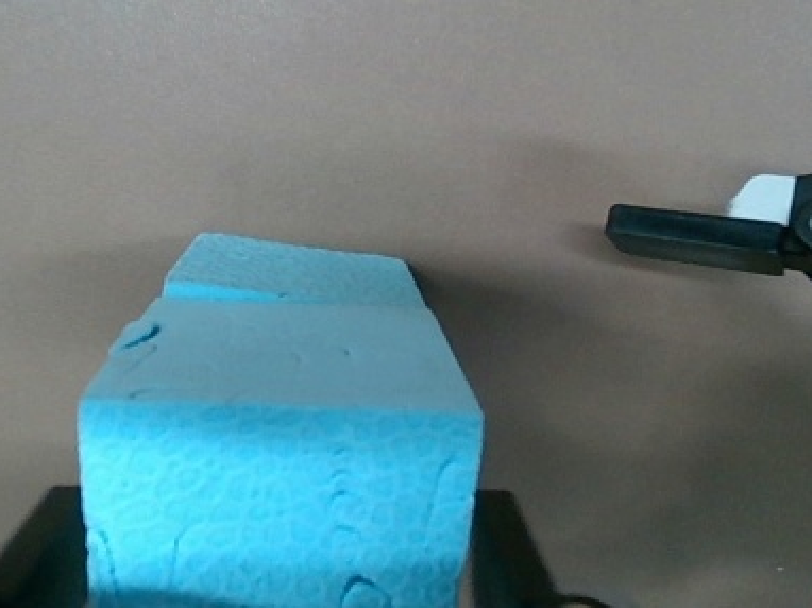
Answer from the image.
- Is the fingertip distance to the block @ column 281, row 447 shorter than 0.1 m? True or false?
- True
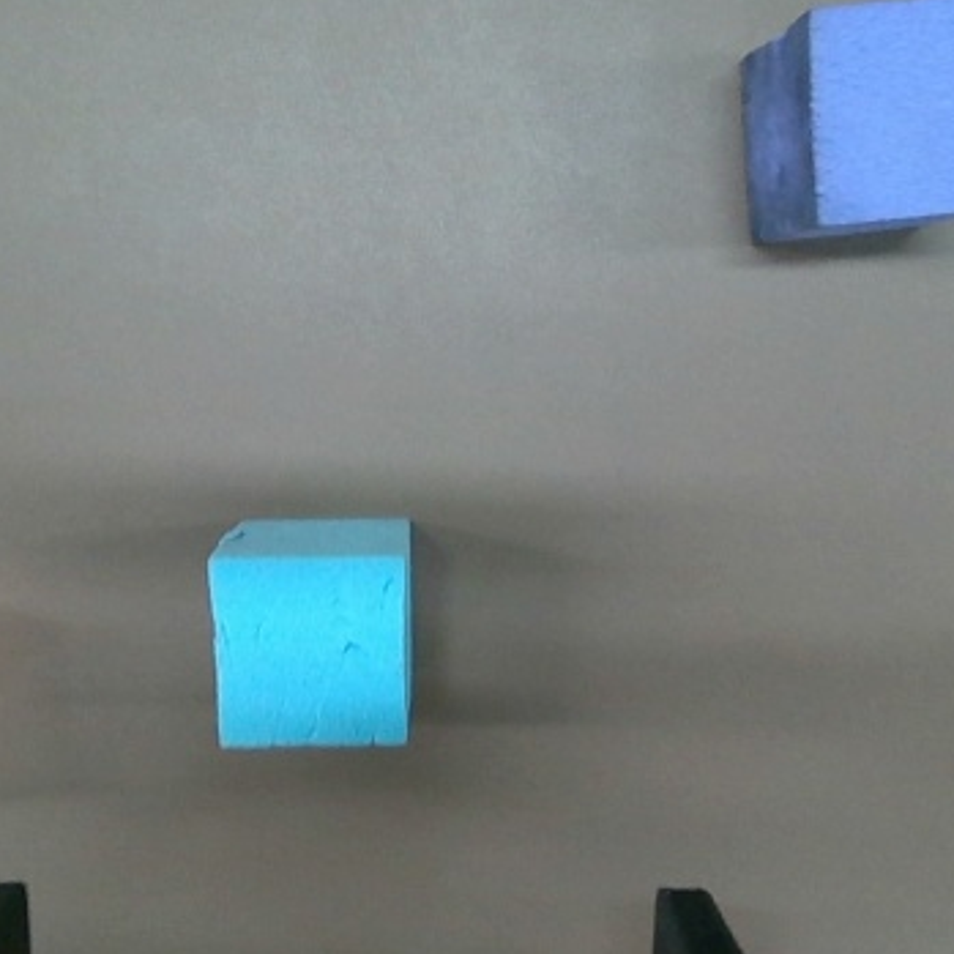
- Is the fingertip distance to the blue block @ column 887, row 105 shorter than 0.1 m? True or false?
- False
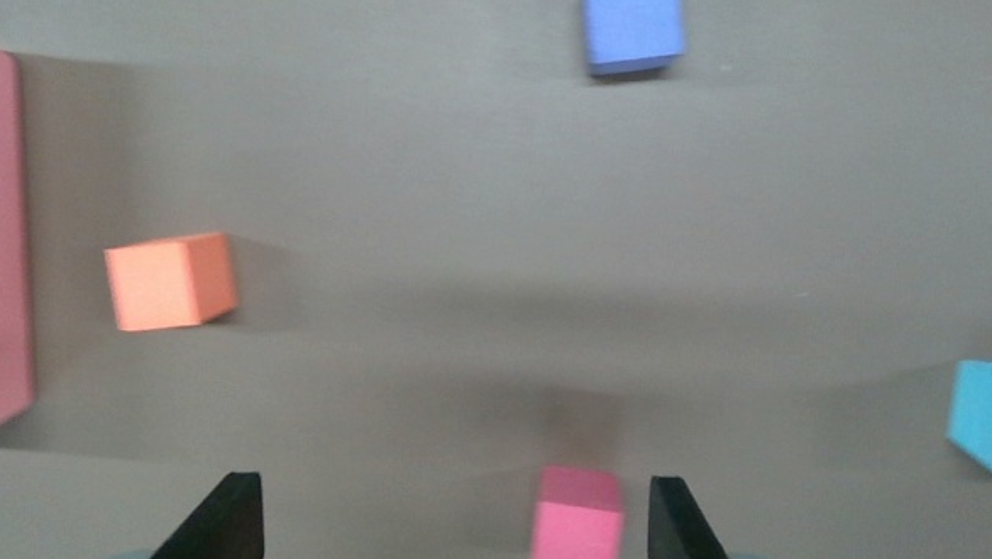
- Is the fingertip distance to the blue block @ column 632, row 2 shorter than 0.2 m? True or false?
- False
